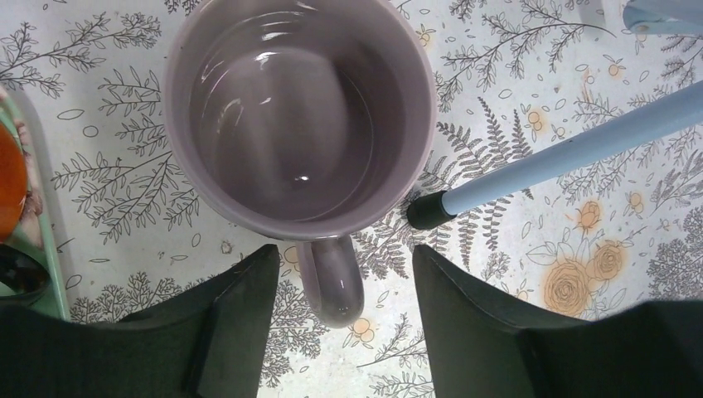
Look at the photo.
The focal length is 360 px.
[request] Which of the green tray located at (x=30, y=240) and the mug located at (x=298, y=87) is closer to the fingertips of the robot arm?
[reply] the mug
